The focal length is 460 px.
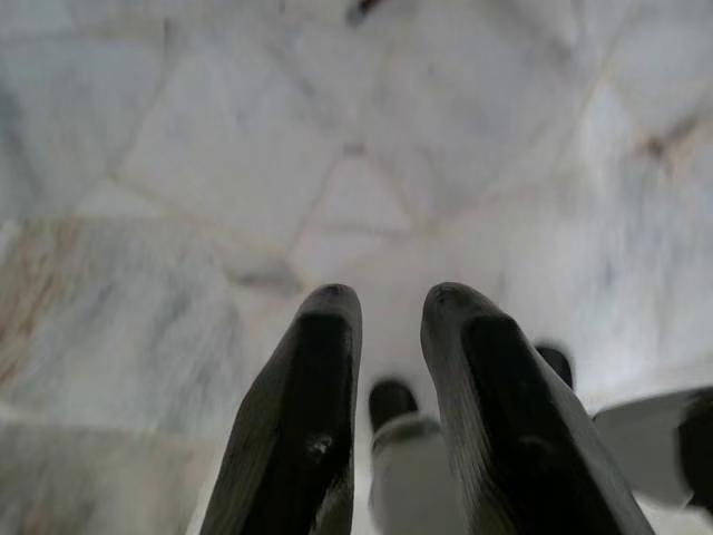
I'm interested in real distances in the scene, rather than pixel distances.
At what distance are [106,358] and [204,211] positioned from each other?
27.2 cm

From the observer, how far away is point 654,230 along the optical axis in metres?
0.689

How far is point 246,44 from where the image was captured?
802mm

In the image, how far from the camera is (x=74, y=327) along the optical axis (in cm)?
70.6

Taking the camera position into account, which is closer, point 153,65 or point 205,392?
point 205,392

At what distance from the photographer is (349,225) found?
705mm

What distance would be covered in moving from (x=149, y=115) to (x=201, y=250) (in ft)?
0.963

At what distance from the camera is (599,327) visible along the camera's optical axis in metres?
0.672

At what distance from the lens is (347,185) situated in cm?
71.5

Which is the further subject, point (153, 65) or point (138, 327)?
point (153, 65)

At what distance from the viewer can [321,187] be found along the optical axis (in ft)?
2.352

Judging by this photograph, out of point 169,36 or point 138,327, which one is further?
point 169,36

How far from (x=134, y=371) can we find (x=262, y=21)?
63.4 centimetres

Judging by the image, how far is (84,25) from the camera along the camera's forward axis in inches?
33.71

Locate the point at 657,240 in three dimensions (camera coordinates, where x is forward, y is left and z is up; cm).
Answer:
(68.7, -45.0, 4.1)

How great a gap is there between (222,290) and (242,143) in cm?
24.6

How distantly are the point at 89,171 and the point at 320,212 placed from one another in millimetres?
429

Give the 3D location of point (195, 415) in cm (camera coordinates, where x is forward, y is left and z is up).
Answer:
(67.6, 25.0, -22.2)

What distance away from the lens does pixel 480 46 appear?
758 mm

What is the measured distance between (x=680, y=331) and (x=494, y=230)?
31.0cm

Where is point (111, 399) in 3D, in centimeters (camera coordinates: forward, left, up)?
(68.6, 38.1, -20.2)
